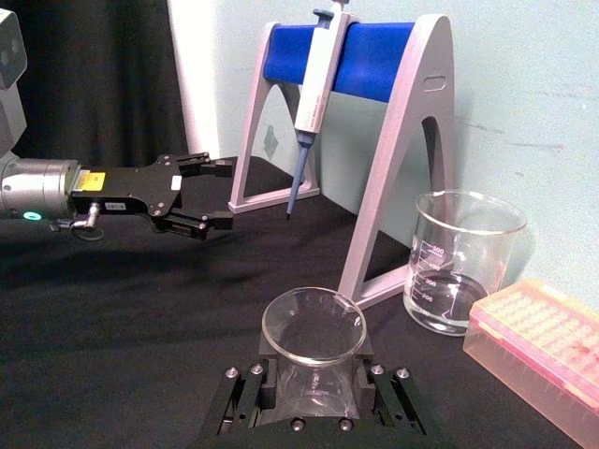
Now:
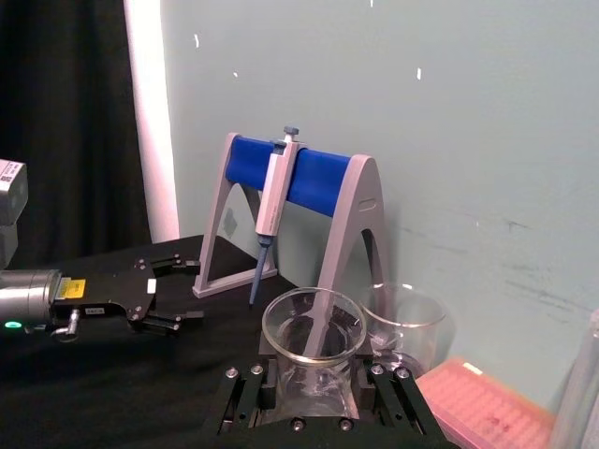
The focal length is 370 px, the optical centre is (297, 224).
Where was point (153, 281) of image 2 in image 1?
[179, 177]
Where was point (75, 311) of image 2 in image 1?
[94, 205]
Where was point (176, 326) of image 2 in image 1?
[202, 226]
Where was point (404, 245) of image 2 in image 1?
[474, 146]
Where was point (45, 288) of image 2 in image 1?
[60, 177]
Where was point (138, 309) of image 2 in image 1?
[160, 205]
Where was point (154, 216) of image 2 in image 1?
[193, 139]
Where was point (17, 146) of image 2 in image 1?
[51, 58]
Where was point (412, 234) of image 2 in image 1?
[486, 131]
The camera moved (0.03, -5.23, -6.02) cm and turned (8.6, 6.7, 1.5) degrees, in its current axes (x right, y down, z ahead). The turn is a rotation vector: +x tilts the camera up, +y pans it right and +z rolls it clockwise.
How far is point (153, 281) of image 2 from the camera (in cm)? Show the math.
In image 1: (179, 177)
Lens distortion: small
Corrected for the turn = (179, 177) rotated by (-8.6, -6.7, -1.5) degrees = (130, 236)
Disparity in y = 236 - 281 = -45 px
Pixels from centre = 236 - 224 = 12 px
Depth = (focal length * move down - pixels from centre * move ahead) / disparity = (370 * (-5.23) - 12 * (-6.02)) / (-45) = (-1935.1 - (-72.24)) / (-45) = -1862.86 / (-45) = 41.4 cm
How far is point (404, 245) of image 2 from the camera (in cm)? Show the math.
In image 1: (474, 146)
Lens distortion: small
Corrected for the turn = (474, 146) rotated by (-8.6, -6.7, -1.5) degrees = (419, 201)
Disparity in y = 201 - 245 = -44 px
Pixels from centre = 201 - 224 = -23 px
Depth = (focal length * move down - pixels from centre * move ahead) / disparity = (370 * (-5.23) - (-23) * (-6.02)) / (-44) = (-1935.1 - 138.46) / (-44) = -2073.56 / (-44) = 47.1 cm
